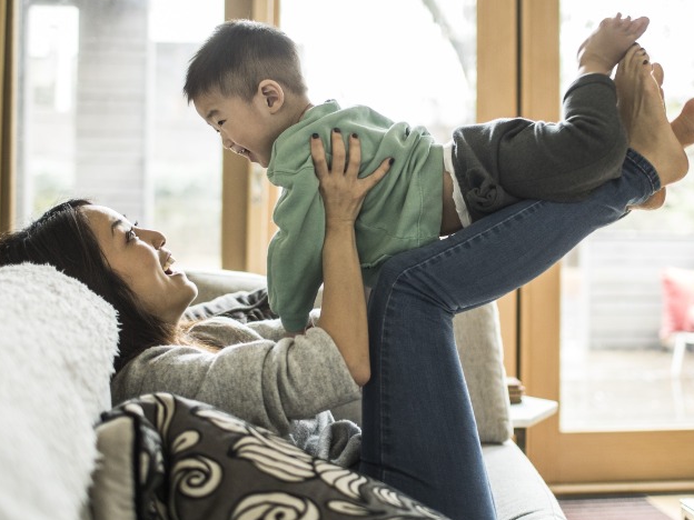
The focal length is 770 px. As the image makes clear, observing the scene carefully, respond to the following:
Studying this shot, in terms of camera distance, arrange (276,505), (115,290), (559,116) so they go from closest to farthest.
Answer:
1. (276,505)
2. (115,290)
3. (559,116)

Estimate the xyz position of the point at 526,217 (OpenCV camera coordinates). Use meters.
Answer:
(0.29, -0.07, 1.23)

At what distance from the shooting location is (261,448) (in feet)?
2.54

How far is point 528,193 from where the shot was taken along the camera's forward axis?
1251 mm

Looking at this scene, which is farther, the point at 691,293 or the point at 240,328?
the point at 691,293

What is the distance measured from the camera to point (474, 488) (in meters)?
1.10

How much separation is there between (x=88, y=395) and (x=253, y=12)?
2.16 meters

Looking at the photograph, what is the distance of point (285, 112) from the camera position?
4.72 feet

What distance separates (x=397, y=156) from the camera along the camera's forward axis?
52.2 inches

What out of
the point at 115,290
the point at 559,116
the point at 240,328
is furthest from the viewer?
the point at 559,116

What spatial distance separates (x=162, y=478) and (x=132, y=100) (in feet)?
7.53

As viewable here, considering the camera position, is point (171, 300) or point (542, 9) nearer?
point (171, 300)

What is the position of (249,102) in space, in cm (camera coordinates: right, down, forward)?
(-18, -29, 143)

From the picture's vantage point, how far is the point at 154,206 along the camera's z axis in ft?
9.34

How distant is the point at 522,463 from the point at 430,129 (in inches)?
62.0

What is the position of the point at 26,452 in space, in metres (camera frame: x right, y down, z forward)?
(-0.26, 0.16, 0.64)

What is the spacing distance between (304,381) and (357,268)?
0.72ft

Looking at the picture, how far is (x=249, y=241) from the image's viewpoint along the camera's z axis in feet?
8.93

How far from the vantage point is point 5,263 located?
49.7 inches

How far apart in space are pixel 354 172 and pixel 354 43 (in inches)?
66.3

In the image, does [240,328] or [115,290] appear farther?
[240,328]

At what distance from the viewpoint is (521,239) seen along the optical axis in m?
1.21

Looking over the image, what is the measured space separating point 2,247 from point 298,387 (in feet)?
1.84
